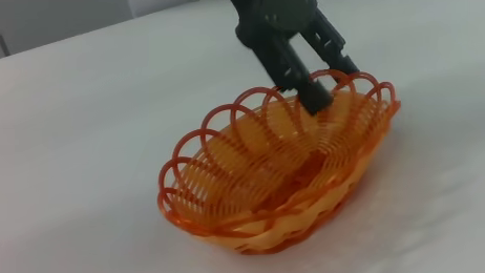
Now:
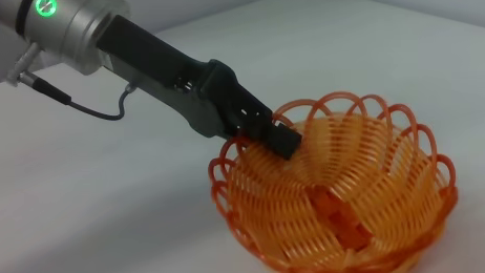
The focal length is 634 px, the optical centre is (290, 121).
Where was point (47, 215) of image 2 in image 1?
[143, 151]
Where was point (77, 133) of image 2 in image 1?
[167, 78]
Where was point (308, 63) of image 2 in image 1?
[394, 17]
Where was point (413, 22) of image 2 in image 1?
out of view
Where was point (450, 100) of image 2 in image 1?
out of view
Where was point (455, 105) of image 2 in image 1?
out of view
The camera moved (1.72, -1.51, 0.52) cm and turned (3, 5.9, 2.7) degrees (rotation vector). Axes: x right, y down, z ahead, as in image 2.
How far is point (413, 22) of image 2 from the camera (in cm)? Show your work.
Match in image 1: out of view, so can't triangulate
Depth ≈ 72.9 cm
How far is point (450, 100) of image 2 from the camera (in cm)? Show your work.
Match in image 1: out of view, so can't triangulate
Depth ≈ 53.0 cm
